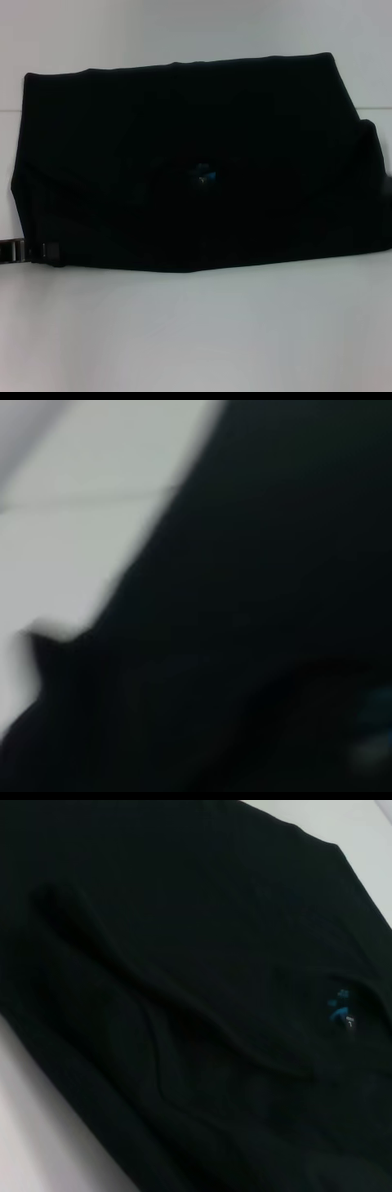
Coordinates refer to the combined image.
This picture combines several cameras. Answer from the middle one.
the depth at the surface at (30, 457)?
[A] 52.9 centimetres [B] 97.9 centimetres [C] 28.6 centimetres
[B] 97.9 centimetres

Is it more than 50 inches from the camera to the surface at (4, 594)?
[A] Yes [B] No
[B] No

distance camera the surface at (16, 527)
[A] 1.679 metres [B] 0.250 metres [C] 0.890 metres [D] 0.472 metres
[C] 0.890 metres

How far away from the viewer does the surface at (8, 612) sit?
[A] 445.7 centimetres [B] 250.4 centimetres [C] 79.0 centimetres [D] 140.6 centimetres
[C] 79.0 centimetres

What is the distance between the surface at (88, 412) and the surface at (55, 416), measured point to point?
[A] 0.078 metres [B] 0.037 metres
[B] 0.037 metres

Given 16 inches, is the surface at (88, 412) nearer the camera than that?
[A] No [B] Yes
[A] No

